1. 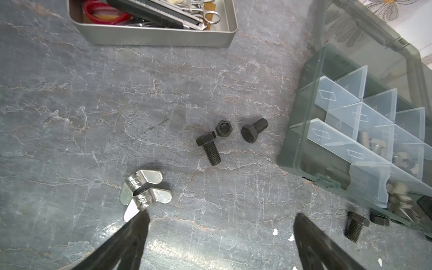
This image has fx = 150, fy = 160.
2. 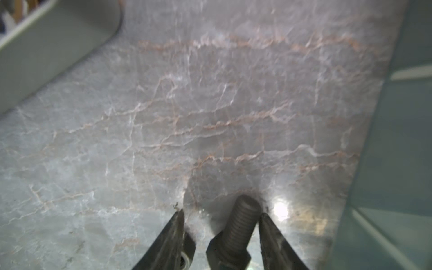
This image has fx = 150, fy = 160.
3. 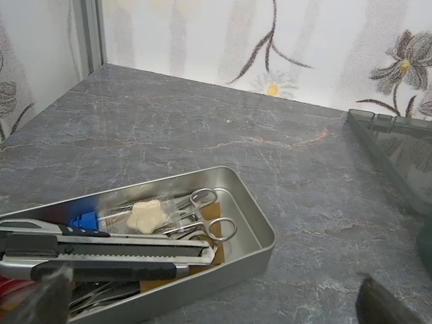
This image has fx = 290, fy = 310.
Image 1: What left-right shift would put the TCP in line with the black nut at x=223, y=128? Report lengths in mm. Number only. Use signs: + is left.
-6
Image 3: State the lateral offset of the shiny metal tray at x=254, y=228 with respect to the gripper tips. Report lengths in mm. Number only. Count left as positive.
-39
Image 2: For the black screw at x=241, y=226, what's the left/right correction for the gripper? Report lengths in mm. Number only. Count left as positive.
-12
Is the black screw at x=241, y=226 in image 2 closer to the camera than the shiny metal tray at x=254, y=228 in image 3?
yes
